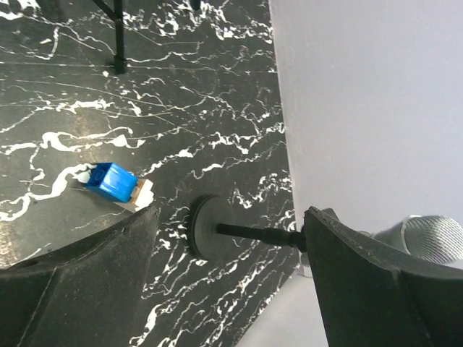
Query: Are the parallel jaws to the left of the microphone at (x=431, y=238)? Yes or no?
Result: Yes.
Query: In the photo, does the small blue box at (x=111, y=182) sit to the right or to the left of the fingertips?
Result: Left.
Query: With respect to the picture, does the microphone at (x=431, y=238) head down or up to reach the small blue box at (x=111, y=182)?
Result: Up.
